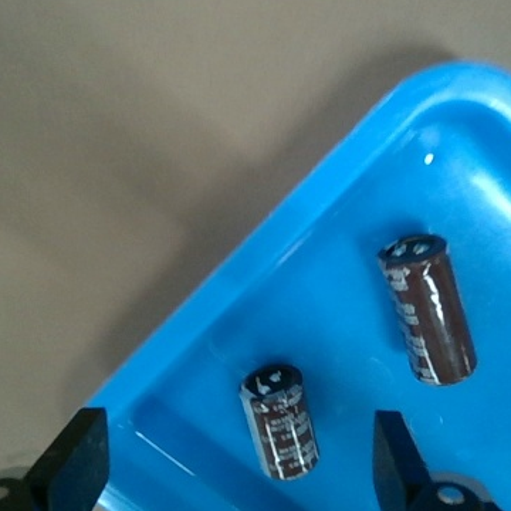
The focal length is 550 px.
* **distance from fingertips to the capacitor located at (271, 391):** 0.08 meters
